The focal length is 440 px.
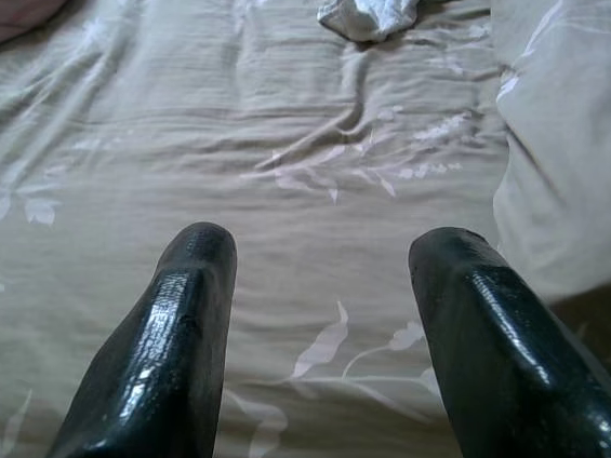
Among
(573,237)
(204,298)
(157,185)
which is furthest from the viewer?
(157,185)

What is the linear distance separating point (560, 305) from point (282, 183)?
0.896 feet

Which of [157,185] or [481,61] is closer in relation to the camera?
[157,185]

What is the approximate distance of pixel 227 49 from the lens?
595mm

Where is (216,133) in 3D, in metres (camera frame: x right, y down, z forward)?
(-0.103, -0.110, 0.498)

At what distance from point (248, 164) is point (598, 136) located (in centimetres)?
31.4

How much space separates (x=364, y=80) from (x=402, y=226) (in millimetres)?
236

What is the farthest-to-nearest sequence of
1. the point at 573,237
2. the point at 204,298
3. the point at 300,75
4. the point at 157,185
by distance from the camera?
the point at 300,75, the point at 157,185, the point at 573,237, the point at 204,298

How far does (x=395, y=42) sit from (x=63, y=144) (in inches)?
17.68

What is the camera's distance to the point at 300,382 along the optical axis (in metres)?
0.33

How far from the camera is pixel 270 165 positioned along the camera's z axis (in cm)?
46.7

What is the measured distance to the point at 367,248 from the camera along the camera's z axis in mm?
400

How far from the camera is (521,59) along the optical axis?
0.48m

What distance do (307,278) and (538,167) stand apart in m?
0.21

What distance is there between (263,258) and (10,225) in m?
0.26

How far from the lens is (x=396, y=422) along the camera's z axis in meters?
0.32

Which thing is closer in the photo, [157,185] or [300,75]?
[157,185]

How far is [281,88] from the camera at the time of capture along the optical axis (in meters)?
0.55

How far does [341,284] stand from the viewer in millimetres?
377

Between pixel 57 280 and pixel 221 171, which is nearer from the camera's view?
pixel 57 280

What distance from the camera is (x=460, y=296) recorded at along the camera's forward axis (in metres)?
0.08

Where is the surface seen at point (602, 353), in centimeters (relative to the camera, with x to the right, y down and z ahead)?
(19.0, 8.0, 28.2)

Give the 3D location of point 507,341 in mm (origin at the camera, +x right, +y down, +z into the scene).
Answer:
(29, 16, 63)
